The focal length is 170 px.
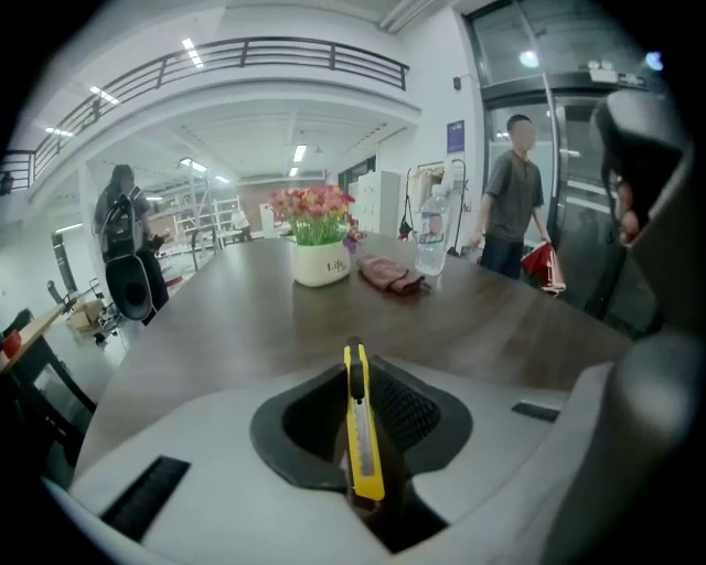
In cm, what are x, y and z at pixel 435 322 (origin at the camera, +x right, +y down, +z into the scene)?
(11.0, 5.8, 21.1)

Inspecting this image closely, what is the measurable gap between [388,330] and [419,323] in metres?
0.04

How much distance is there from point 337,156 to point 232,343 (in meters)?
5.47

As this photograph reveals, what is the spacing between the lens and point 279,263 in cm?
45.0

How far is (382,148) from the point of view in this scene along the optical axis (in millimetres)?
2974

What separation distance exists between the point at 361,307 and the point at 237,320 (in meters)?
0.19

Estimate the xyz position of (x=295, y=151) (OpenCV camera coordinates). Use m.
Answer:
(-1.301, -2.827, 3.002)

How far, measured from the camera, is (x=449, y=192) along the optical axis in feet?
5.96

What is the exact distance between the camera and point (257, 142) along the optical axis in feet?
8.74

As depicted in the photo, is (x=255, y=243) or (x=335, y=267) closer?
(x=335, y=267)

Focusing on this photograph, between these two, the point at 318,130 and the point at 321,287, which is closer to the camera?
the point at 321,287

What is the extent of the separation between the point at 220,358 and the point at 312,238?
233 mm

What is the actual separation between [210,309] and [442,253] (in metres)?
0.47

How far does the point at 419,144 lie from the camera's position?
212.5 centimetres

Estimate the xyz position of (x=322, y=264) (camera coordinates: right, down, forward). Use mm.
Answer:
(-59, -30, 303)

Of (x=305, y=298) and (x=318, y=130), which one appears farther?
(x=318, y=130)

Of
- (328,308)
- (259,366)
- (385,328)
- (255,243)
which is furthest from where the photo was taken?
(255,243)

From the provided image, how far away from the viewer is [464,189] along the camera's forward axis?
159.8cm

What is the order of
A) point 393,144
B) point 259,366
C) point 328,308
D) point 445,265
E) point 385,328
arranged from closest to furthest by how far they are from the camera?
point 259,366 → point 385,328 → point 328,308 → point 445,265 → point 393,144

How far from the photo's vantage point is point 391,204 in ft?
9.63

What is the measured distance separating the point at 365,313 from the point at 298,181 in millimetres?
5672

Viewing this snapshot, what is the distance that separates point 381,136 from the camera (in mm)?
2794

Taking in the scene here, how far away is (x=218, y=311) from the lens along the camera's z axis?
0.770ft
